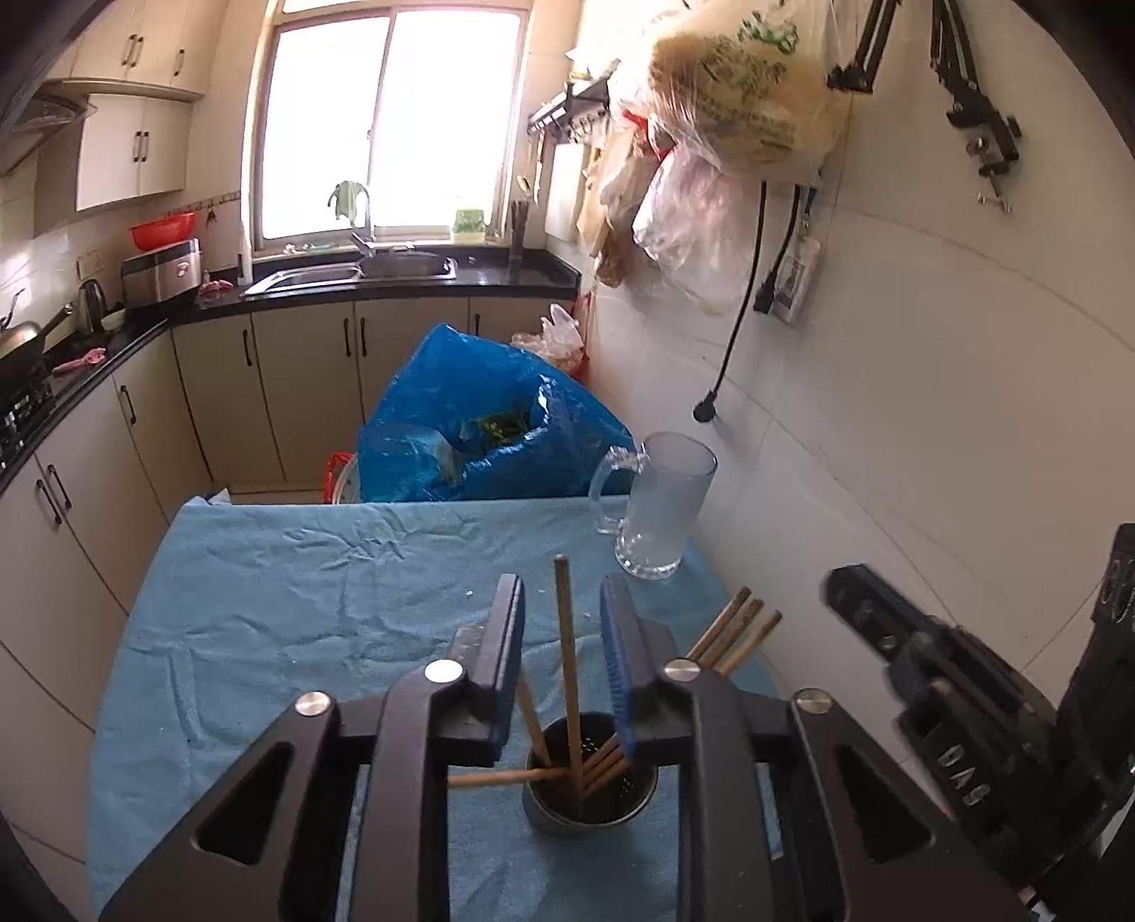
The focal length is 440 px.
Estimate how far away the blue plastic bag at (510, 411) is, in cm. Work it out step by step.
True span ≈ 40.3 cm
Edges: (374, 414), (606, 409)
Span in the image = √((606 - 374)² + (414 - 409)²) = 232 px
Depth = focal length × true span / span in the image = 440 × 40.3 / 232 = 76.4 cm
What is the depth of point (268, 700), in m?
0.29
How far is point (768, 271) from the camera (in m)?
0.49
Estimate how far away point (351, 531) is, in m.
0.47
